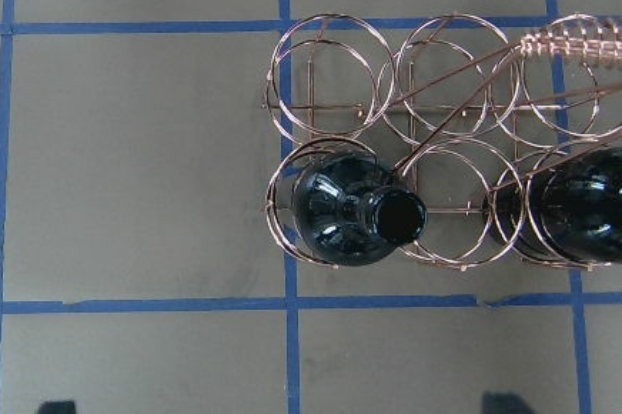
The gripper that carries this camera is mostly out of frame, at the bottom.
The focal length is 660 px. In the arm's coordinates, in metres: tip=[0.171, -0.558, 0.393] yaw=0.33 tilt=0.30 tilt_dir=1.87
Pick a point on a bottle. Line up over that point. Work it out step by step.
Bottle: pixel (367, 192)
Where the gripper would land: (239, 327)
Offset right in the image ≈ 0.061 m
Offset up in the image ≈ 0.075 m
Image right, in the arm's axes = (cos(yaw), sin(yaw)) = (cos(0.33), sin(0.33)) = (0.946, 0.324)
Image up, in the arm's axes = (-sin(yaw), cos(yaw)) = (-0.324, 0.946)
Move = offset right · image right + offset up · image up = 0.061 · (0.946, 0.324) + 0.075 · (-0.324, 0.946) = (0.033, 0.091) m
Target = tip + move = (0.171, -0.558) + (0.033, 0.091) = (0.204, -0.467) m
Length of the move = √(0.033² + 0.091²) = 0.097 m
Lined up to begin with (within 0.02 m)? 0.097 ≥ 0.02, so no
